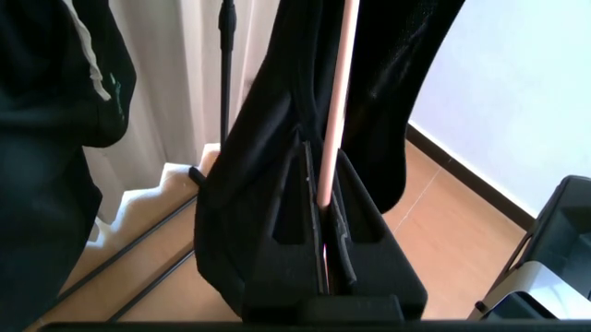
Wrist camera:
By my estimate, the surface at (524, 283) is 13.1 inches from the camera.
By my estimate, the surface at (38, 175) is 12.7 inches from the camera.
By my estimate, the surface at (515, 187) is 54.6 inches from the camera.
By my estimate, the surface at (438, 123) is 58.5 inches from the camera.
By my estimate, the surface at (521, 119) is 47.8 inches from the camera.
By my estimate, the surface at (37, 159) is 12.4 inches from the camera.
